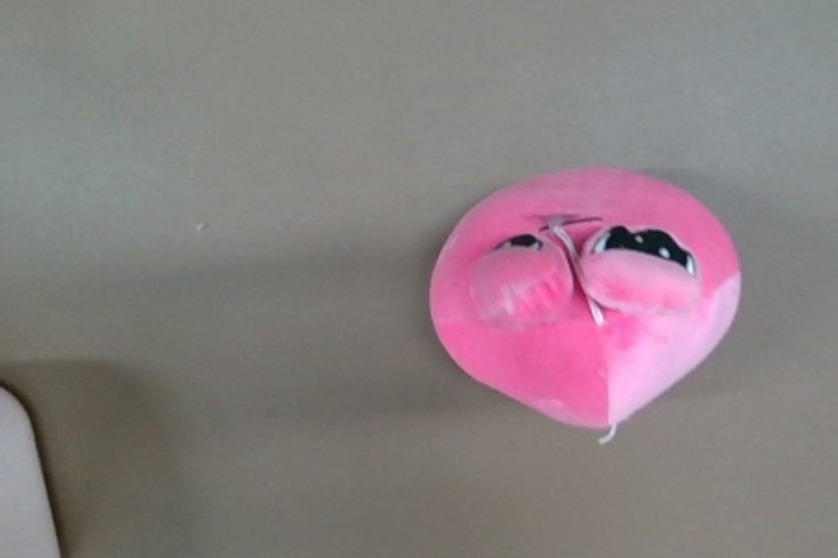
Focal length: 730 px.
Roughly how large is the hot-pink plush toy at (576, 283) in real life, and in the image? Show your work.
Physical span ≈ 16.4 cm
Opposite edges: (457, 224), (709, 350)
Span in pixels = √((709 - 457)² + (350 - 224)²) = 282 px
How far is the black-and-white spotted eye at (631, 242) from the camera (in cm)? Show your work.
Physical span ≈ 4.3 cm
Opposite edges: (600, 236), (689, 254)
Span in pixels = √((689 - 600)² + (254 - 236)²) = 91 px
Depth = focal length · physical span / span in pixels = 730 · 4.3 / 91 = 34.5 cm
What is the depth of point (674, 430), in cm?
52.9
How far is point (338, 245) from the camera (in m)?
0.518
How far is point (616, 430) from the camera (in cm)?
53.2
